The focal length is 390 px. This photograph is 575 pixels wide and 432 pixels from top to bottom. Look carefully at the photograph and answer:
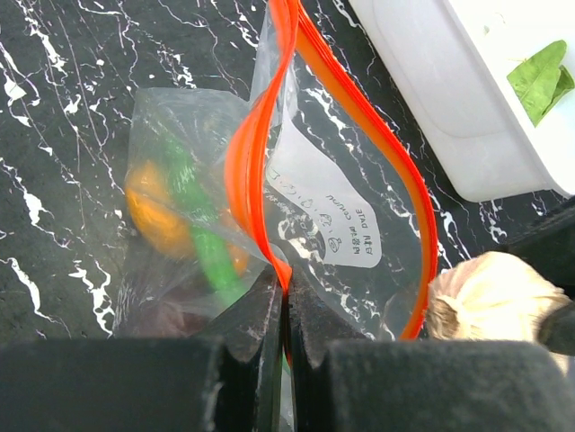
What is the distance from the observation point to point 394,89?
506mm

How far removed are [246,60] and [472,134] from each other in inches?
10.40

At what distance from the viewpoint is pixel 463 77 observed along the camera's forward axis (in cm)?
39.9

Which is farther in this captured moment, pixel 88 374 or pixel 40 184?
pixel 40 184

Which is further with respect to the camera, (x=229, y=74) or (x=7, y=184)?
(x=229, y=74)

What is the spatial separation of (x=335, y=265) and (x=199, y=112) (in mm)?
217

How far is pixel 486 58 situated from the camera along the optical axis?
1.186 ft

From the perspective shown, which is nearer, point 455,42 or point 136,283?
point 136,283

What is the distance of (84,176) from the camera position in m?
0.352

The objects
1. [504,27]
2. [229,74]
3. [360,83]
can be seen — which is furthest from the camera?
[504,27]

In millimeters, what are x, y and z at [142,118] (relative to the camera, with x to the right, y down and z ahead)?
(-142, -95, 381)

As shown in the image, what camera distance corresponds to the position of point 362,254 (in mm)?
439

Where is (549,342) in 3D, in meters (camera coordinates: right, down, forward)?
(0.073, 0.035, 0.106)

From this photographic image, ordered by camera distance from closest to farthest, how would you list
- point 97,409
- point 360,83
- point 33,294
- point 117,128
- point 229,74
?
point 97,409, point 33,294, point 117,128, point 229,74, point 360,83

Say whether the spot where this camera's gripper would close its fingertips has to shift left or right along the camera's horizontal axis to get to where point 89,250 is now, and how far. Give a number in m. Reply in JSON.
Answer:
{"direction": "left", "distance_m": 0.173}

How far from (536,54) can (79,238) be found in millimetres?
623

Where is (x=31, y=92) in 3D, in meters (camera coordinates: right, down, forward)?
(-0.232, -0.112, 0.351)

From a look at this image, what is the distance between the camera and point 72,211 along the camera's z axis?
1.123 ft

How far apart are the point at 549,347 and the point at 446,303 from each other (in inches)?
1.15

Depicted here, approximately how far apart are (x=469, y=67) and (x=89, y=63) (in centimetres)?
37.4

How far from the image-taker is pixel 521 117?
1.188 feet

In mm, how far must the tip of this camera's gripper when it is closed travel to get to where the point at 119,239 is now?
252

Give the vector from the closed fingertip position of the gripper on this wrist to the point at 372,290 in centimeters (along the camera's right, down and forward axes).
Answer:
(9.6, 6.3, 28.4)

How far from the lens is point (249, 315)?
0.091 meters

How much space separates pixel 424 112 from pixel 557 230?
0.376m

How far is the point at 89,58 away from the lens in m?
0.376

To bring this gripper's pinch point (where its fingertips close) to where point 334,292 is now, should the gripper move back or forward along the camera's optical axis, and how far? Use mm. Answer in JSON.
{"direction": "forward", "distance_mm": 266}
